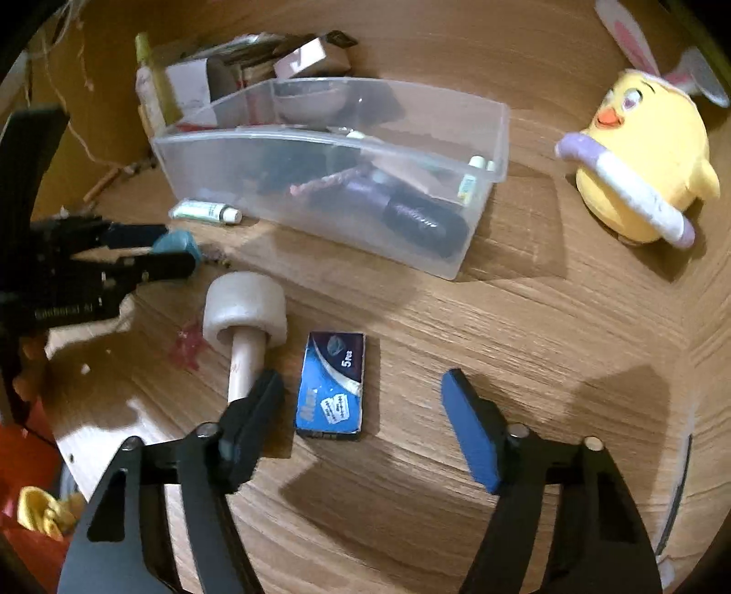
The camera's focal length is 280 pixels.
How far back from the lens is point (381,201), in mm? 133 mm.
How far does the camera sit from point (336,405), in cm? 11.0 cm.
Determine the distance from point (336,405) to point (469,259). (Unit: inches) 4.7 in.
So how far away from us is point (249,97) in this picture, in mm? 224 mm.
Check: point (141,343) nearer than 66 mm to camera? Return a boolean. False
